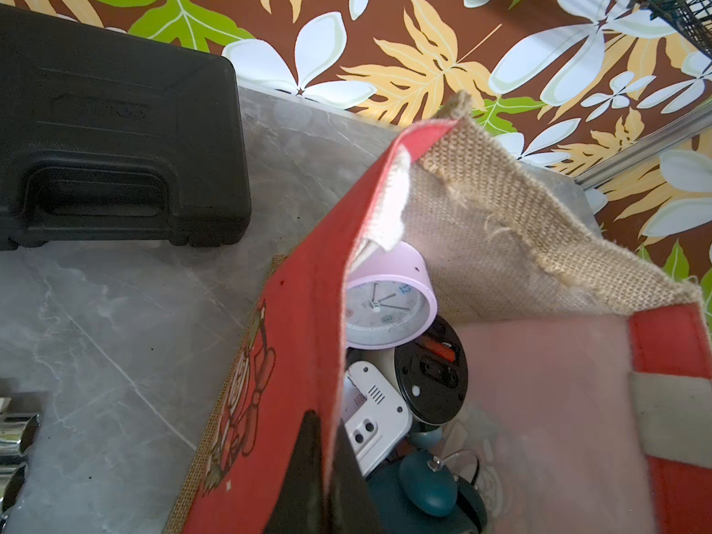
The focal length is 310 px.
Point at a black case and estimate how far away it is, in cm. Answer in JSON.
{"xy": [67, 130], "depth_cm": 23.8}
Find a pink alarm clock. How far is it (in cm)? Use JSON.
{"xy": [390, 296], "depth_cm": 22.6}
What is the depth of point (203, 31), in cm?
38.2
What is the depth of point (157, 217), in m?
0.269
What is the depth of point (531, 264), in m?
0.178
